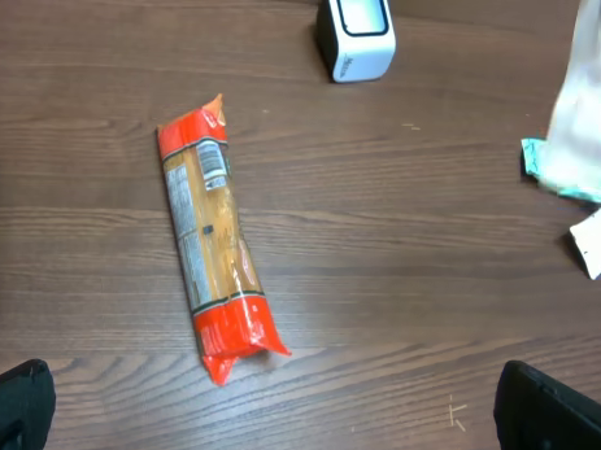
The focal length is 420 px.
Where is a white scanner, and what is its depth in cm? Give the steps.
Location: (357, 38)
Opposite edges: (318, 41), (395, 41)
Apparent span = 395 - 318 = 77 px
Physical span ≈ 10.8 cm
Distance from the camera = focal length × physical span / apparent span = 420 × 10.8 / 77 = 58.9 cm
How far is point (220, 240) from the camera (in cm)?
42.6
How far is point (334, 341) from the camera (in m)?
0.45
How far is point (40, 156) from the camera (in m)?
0.48
